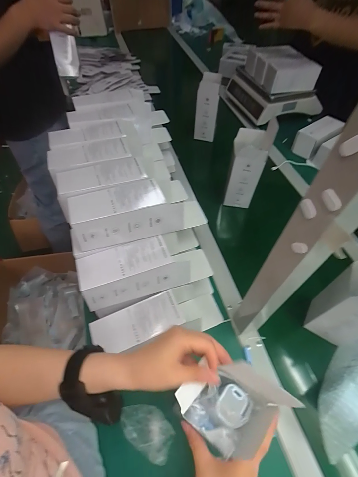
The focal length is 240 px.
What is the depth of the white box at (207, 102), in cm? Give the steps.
Endpoints: (210, 72), (202, 141)
True size ≈ 24.3 cm
Size in pixels = sqrt((210 - 202)^2 + (141 - 72)^2) = 69 px
Distance = focal length * true size / size in pixels = 240 * 24.3 / 69 = 84.5 cm
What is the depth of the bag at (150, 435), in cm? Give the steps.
Endpoints: (122, 409), (168, 458)
True size ≈ 10.9 cm
Size in pixels = sqrt((168 - 122)^2 + (458 - 409)^2) = 67 px
Distance = focal length * true size / size in pixels = 240 * 10.9 / 67 = 39.0 cm
